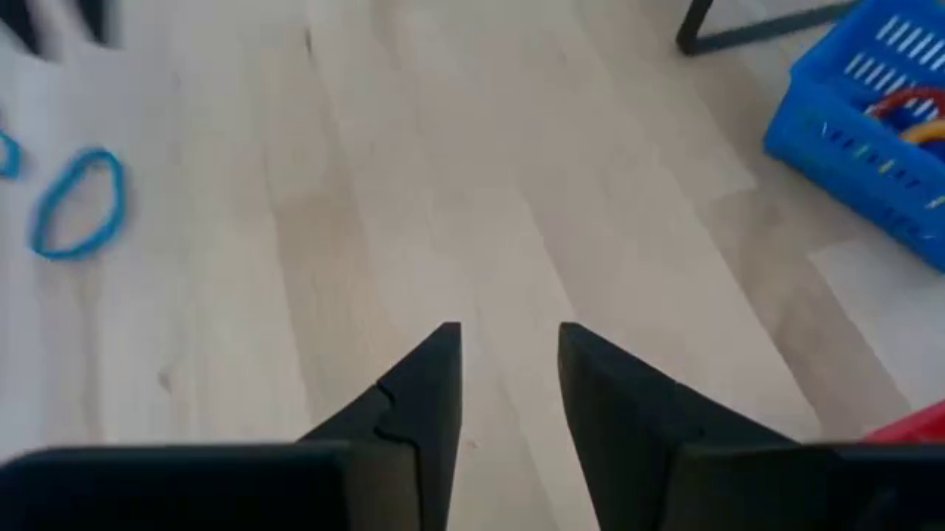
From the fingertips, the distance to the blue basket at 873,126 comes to 24.5 cm.
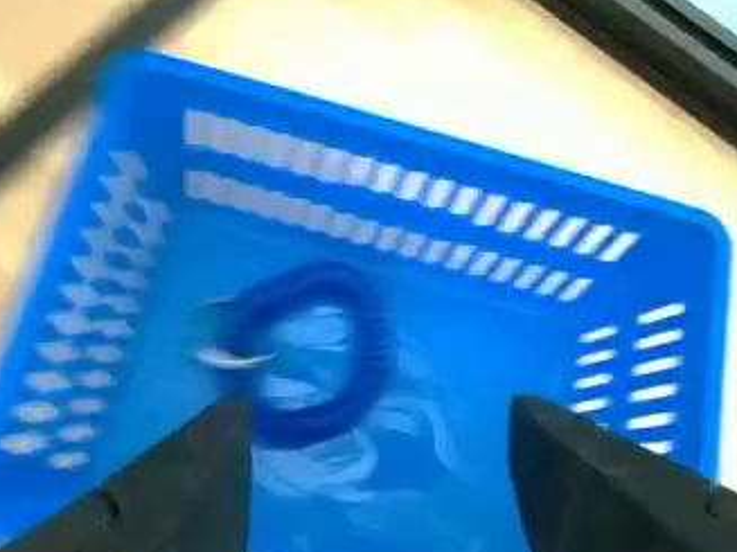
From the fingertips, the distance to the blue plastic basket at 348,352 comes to 10.3 cm.
